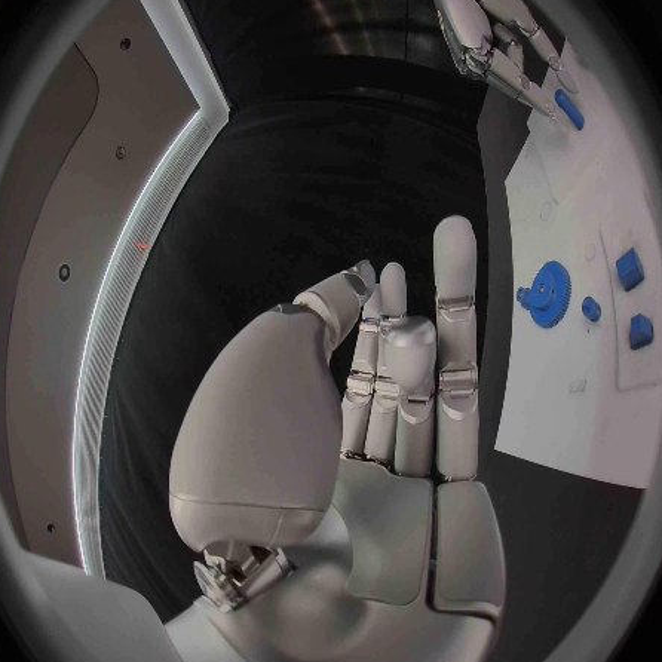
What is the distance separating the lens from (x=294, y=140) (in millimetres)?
854

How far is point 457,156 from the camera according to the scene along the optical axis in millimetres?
611

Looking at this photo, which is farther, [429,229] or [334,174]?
[334,174]

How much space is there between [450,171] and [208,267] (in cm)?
102.8

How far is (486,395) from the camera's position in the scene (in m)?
0.268

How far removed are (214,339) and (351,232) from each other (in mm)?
571

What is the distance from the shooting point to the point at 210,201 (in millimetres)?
923

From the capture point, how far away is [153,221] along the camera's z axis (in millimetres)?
1027

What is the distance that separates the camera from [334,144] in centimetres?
76.9

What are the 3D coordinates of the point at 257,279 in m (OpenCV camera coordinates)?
(-0.260, -0.147, 0.685)

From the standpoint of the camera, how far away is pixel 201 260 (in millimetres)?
807

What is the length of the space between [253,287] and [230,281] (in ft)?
0.393

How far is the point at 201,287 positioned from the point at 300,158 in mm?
640

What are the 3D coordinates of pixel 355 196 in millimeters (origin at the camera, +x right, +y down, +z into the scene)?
(88, -384, 665)

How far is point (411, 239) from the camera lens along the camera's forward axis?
0.573 m

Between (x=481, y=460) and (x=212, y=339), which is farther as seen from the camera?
(x=212, y=339)

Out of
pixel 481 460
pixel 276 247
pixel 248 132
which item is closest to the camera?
pixel 481 460

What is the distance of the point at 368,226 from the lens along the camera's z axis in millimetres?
622

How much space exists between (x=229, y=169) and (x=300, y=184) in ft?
1.885

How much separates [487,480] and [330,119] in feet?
4.045

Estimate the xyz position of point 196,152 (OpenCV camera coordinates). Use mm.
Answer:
(-1051, -1154, 1162)

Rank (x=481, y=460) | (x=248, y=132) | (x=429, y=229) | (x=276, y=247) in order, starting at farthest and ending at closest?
(x=248, y=132)
(x=276, y=247)
(x=429, y=229)
(x=481, y=460)

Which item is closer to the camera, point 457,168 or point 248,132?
point 457,168
